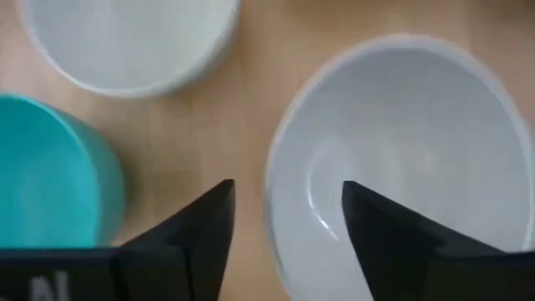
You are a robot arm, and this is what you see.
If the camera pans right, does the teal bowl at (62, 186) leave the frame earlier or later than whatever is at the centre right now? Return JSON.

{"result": "earlier"}

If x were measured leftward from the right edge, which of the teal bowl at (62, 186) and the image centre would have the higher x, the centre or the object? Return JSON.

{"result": "the object"}

